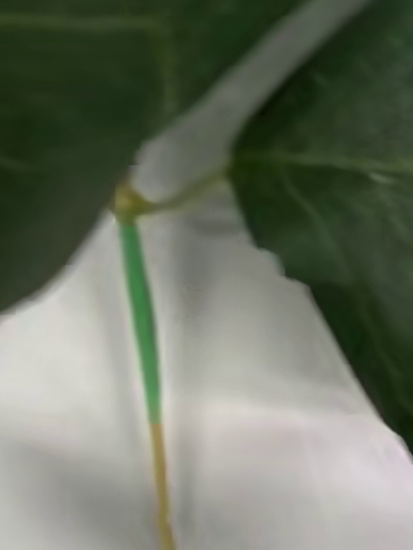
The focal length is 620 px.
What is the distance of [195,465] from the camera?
145 mm

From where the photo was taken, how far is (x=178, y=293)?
12.7cm

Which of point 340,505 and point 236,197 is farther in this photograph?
point 340,505

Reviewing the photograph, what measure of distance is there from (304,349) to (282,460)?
2.9 cm

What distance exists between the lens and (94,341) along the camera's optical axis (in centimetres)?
13.4

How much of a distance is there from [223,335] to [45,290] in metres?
0.039

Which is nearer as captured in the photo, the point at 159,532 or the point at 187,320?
the point at 187,320

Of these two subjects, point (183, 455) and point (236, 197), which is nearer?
point (236, 197)

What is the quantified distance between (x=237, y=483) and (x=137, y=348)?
1.59 inches

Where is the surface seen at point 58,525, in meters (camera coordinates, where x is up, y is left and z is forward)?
(-0.064, 0.038, 0.158)

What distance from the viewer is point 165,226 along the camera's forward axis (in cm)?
12.1

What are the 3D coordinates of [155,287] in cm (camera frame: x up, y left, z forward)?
(-0.2, 1.1, 12.7)

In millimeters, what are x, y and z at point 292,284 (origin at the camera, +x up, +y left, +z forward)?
(-2, -17, 124)

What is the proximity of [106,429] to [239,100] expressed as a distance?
0.082 metres

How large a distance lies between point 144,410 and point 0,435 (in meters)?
0.038

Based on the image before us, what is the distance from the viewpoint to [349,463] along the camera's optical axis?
0.141m

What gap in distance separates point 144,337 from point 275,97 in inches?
2.29

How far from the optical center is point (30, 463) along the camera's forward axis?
5.92 inches

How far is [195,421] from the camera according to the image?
0.460 ft

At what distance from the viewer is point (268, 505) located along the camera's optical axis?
148 millimetres

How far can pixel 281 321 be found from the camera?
12.8cm
